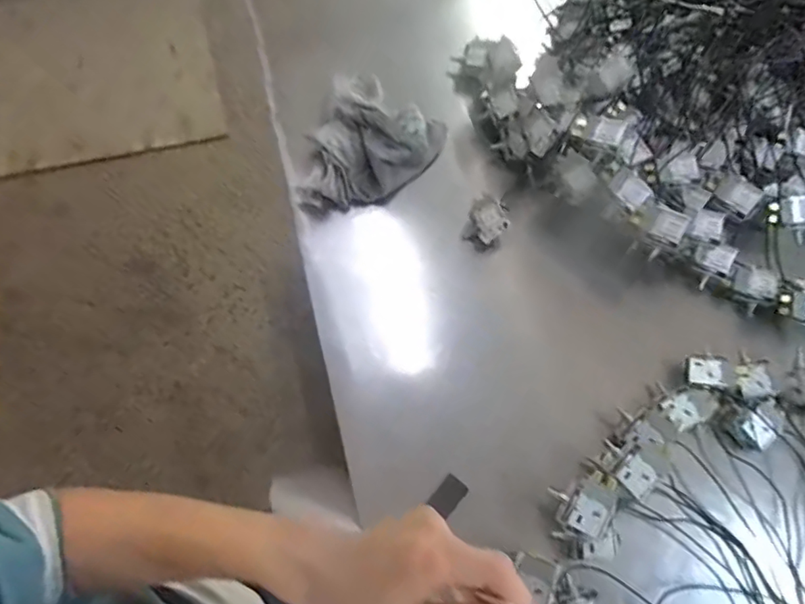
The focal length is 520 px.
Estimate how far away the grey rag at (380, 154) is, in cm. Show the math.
Edges: (307, 137), (447, 137)
Real size ≈ 17.7 cm
Size in pixels = 447 - 307 = 140 px
Distance from the camera = focal length · real size / size in pixels = 520 · 17.7 / 140 = 65.7 cm
